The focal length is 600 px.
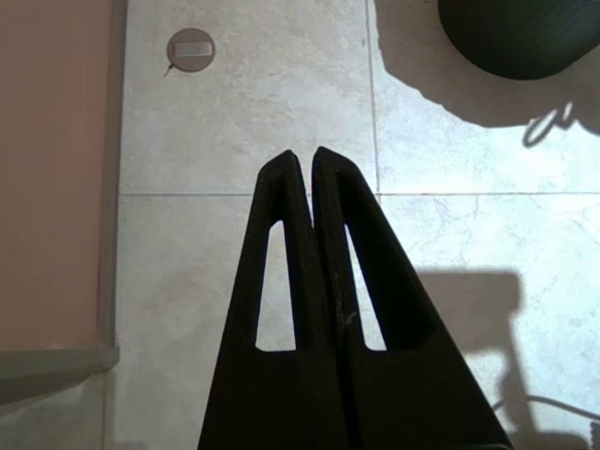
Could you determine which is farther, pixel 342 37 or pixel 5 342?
pixel 342 37

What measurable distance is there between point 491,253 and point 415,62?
261mm

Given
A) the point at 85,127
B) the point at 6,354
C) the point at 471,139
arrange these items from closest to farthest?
the point at 6,354 → the point at 85,127 → the point at 471,139

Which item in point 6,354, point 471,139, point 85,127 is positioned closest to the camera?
point 6,354

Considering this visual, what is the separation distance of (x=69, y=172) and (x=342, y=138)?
347mm

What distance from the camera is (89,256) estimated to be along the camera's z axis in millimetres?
574

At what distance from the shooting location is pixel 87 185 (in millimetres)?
571

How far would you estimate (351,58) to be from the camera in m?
0.773

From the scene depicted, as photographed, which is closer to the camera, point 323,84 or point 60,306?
point 60,306

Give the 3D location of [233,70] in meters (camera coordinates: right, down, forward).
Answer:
(-0.086, -0.197, 0.748)

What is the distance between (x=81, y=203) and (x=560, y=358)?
54.4 cm

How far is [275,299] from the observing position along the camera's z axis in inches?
26.83

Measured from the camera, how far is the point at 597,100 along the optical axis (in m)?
0.788

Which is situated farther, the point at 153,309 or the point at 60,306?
the point at 153,309

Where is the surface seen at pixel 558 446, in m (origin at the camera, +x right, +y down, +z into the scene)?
(0.274, 0.237, 0.669)

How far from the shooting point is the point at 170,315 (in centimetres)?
65.7

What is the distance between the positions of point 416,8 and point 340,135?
0.219 m

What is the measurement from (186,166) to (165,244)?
0.322 ft

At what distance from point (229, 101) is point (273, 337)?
0.960 feet

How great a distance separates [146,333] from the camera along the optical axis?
25.59 inches

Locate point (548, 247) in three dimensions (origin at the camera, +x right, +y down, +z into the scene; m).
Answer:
(0.290, 0.026, 0.727)

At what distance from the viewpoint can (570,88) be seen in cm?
79.0

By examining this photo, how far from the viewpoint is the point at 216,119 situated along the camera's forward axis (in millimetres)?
727
